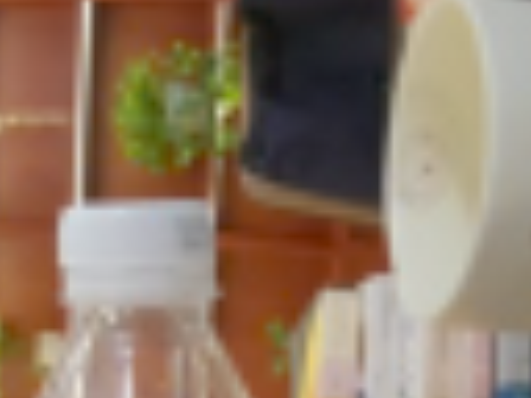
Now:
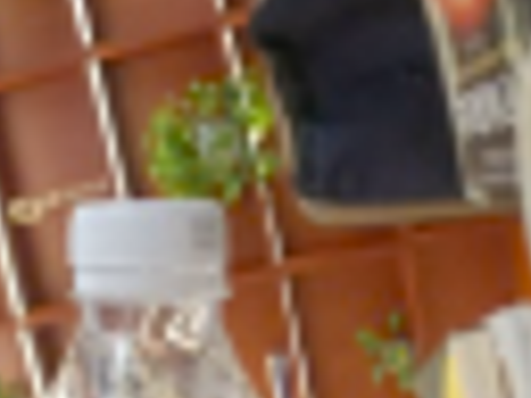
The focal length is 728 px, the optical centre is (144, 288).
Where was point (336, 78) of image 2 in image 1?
[305, 67]
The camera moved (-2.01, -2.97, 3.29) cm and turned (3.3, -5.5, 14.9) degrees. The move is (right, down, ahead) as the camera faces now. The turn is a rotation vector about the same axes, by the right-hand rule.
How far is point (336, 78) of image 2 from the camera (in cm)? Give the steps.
In image 1: (305, 67)
Lens distortion: too large to triangulate
Estimated depth ~ 89.2 cm
